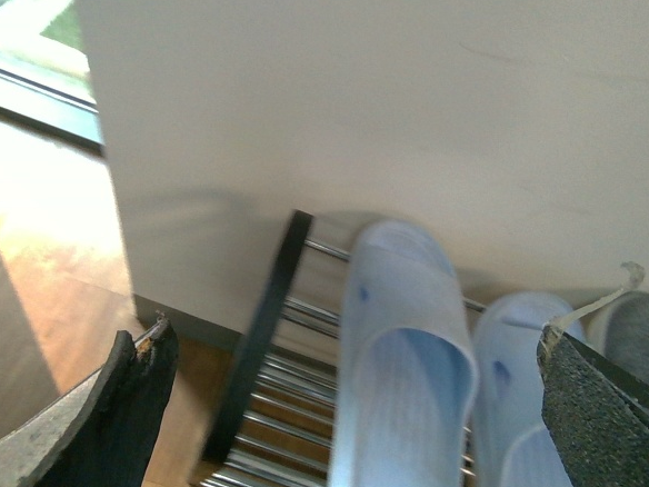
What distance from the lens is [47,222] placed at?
2.831ft

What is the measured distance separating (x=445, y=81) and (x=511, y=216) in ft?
0.443

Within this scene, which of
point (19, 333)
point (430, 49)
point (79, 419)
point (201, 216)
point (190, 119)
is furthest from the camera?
point (19, 333)

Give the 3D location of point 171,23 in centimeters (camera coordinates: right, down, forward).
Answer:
(-10.3, -14.9, 29.5)

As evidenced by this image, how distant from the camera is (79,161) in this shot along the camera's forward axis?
3.141 ft

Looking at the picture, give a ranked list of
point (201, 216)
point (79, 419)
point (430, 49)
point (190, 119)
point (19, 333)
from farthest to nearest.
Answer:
1. point (19, 333)
2. point (201, 216)
3. point (190, 119)
4. point (430, 49)
5. point (79, 419)

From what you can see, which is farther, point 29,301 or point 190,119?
point 29,301

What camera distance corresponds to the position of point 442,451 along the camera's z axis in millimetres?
290

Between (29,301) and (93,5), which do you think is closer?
(93,5)

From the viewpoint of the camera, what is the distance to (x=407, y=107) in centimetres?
30.7

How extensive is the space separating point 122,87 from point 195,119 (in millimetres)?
62

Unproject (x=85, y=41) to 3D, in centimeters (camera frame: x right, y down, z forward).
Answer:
(-17.7, -14.9, 32.0)

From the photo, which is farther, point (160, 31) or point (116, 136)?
point (116, 136)

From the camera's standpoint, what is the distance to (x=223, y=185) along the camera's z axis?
0.413 metres

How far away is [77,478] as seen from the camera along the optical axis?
0.213ft

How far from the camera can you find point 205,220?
465mm

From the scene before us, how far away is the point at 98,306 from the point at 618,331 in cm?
79.9

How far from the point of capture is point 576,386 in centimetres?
8.7

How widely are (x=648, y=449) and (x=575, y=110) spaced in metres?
0.266

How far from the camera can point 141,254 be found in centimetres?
56.5

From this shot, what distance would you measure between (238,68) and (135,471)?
28.5 cm

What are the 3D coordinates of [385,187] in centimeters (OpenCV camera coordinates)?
(5.0, -4.6, 36.7)

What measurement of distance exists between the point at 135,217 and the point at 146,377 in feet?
1.491
